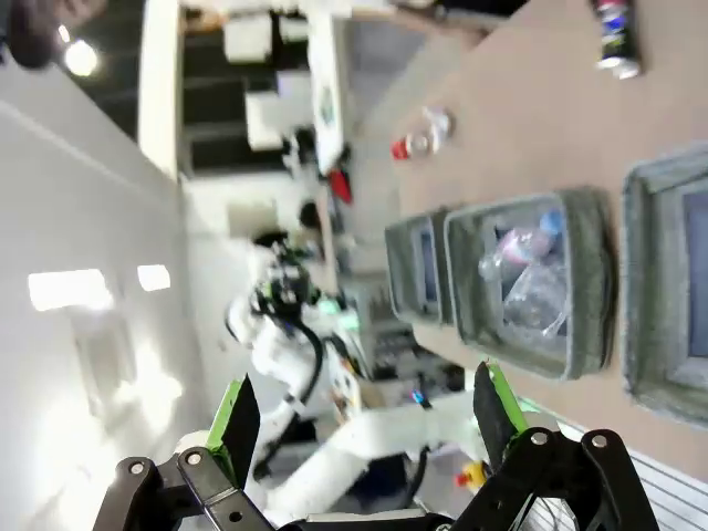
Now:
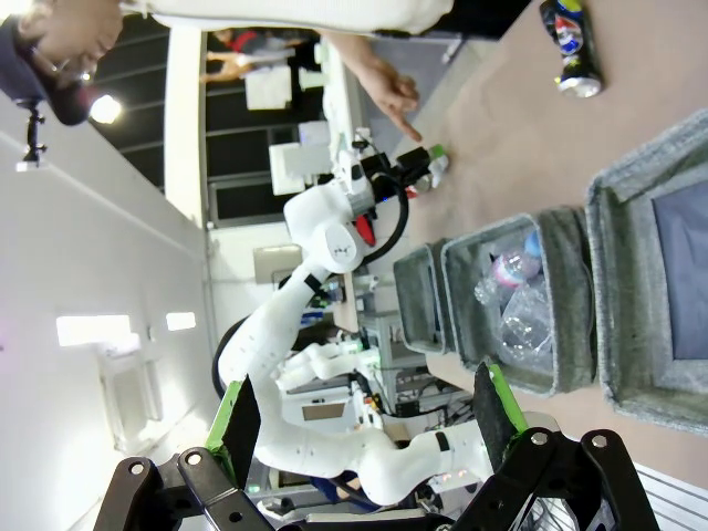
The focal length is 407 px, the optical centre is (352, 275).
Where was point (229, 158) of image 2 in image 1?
[205, 107]
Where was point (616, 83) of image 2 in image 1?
[657, 68]
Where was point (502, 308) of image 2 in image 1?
[507, 284]
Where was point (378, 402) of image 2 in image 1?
[356, 366]
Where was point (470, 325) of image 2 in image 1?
[470, 300]
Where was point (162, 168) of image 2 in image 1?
[136, 118]
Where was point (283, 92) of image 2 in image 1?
[263, 41]
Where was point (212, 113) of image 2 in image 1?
[190, 62]
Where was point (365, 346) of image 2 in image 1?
[342, 307]
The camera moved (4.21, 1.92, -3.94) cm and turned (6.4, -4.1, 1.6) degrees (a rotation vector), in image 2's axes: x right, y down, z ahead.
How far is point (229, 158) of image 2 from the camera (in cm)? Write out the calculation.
In image 1: (205, 107)
Lens distortion: too large to triangulate
Depth ≈ 568.6 cm
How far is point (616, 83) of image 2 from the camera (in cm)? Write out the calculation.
In image 1: (657, 68)
Lens distortion: too large to triangulate
Depth ≈ 32.9 cm
